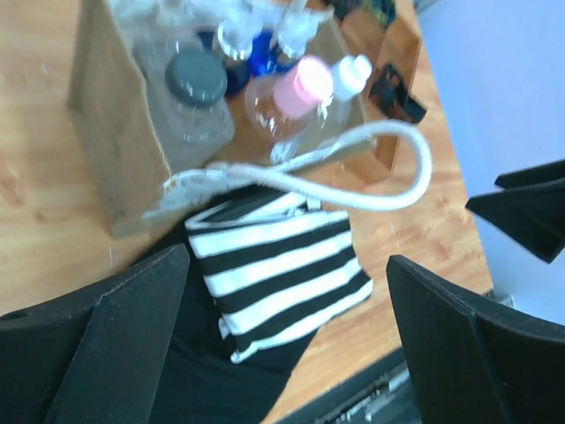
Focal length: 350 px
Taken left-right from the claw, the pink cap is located 0.5 cm right.
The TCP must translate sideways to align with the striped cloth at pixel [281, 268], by 0.9 cm left.
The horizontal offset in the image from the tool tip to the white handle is 1.1 cm left.
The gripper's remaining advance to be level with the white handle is 7.2 cm.
